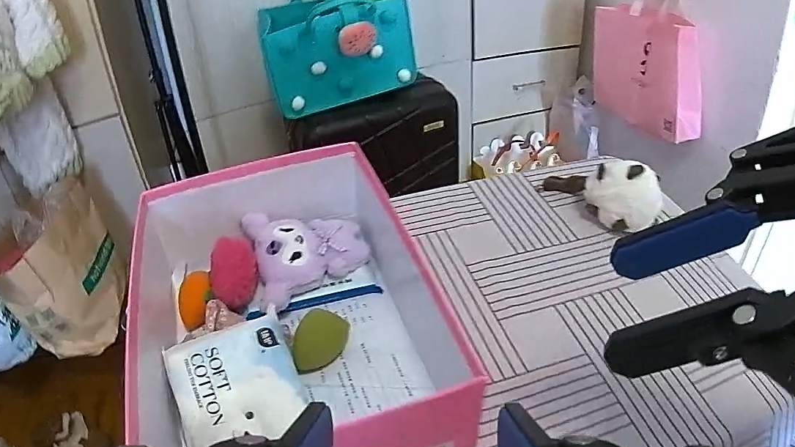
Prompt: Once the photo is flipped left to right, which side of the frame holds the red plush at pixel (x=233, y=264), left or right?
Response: Right

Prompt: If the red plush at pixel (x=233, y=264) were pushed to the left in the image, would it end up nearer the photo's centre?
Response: No

